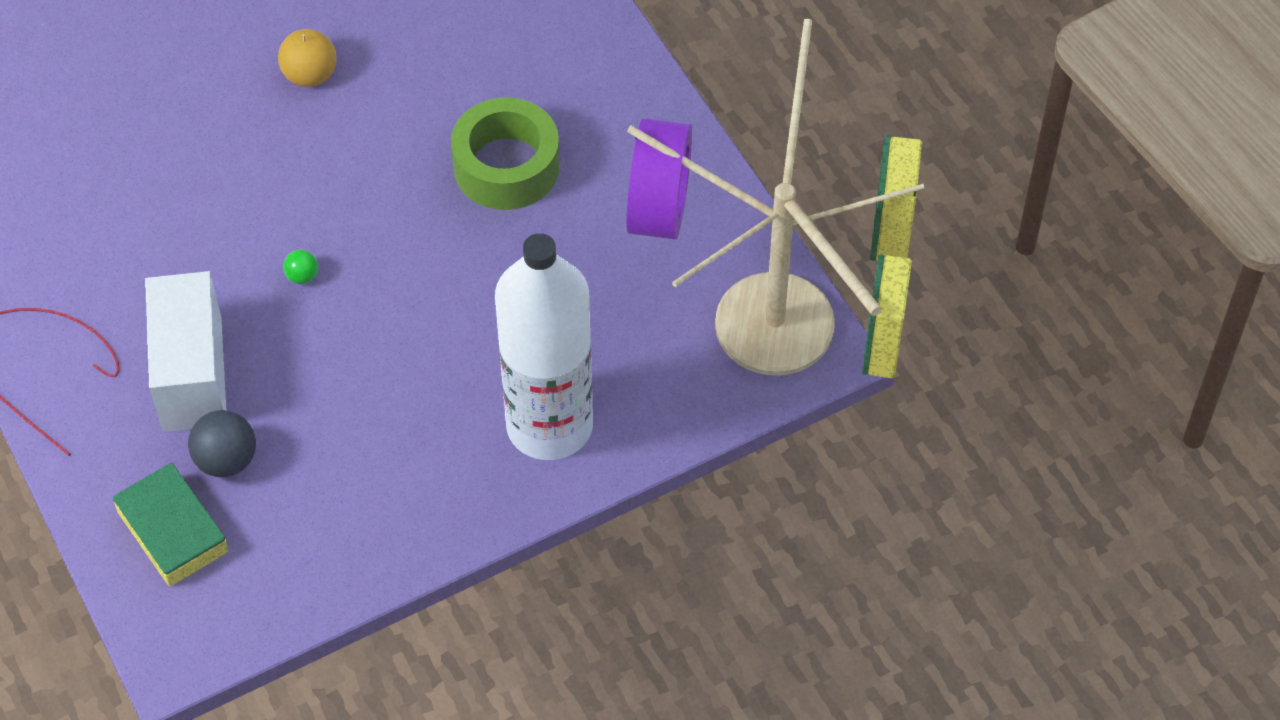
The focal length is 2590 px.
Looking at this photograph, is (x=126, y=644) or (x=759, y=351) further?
(x=759, y=351)

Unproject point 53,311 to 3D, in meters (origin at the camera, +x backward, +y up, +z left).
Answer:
(-2.687, 0.050, 0.608)

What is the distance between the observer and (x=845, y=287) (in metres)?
3.685

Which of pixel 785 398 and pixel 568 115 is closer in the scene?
pixel 785 398

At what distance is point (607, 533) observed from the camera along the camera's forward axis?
11.394ft

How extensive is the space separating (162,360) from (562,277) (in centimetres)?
44.3

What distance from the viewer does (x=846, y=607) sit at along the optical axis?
341.3cm

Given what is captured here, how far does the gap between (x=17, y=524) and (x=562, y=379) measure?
1.280 meters

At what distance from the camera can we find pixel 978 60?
3904 millimetres

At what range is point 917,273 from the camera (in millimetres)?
3697

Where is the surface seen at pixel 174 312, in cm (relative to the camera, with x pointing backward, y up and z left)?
(-258.7, 4.7, 46.5)

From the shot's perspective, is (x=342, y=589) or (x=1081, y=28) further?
(x=1081, y=28)

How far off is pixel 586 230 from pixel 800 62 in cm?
35.3

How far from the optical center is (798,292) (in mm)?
2686

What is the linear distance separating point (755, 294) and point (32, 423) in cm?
74.8

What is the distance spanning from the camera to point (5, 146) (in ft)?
9.203

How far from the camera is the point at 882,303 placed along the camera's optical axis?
7.870 ft

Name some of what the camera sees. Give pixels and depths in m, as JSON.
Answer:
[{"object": "box", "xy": [184, 349], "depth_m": 2.563}, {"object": "sponge", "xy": [888, 316], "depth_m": 2.392}]
